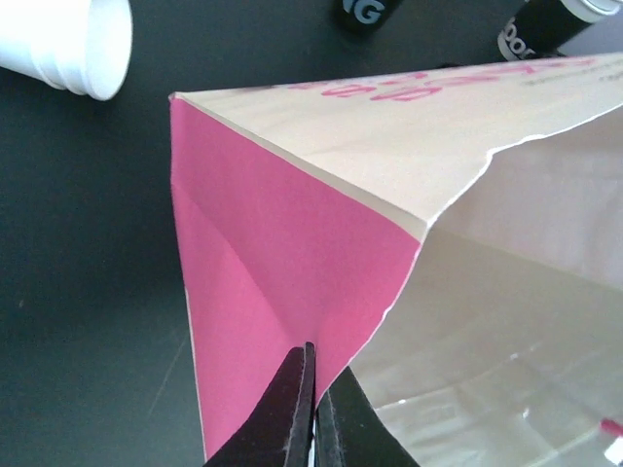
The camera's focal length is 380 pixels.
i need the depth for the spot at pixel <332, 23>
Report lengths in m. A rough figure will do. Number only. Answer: 0.43
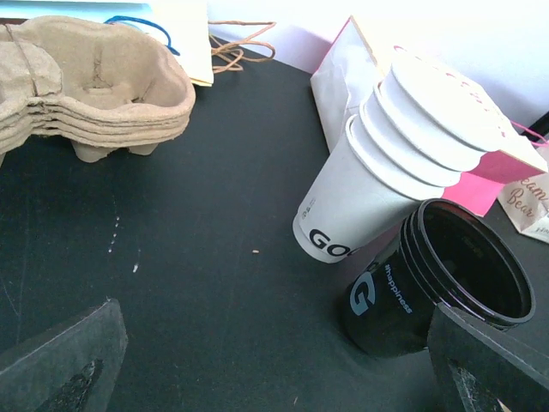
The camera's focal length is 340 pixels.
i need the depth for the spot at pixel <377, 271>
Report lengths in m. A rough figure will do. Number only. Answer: 0.23
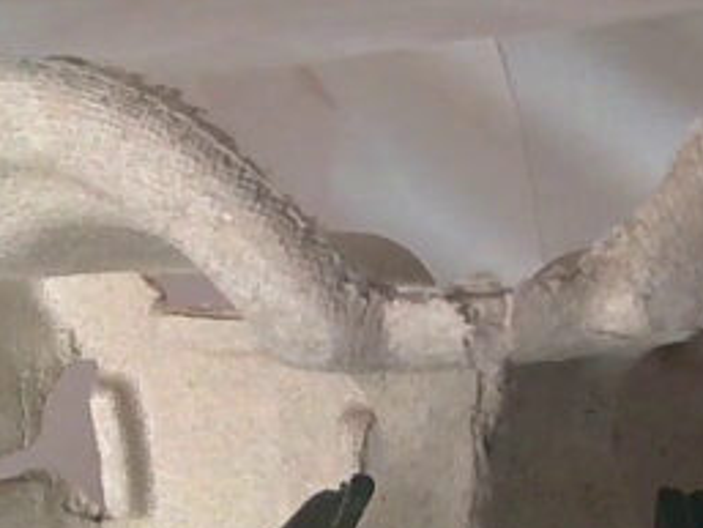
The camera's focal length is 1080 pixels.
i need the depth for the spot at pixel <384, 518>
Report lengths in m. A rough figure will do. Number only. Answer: 0.08
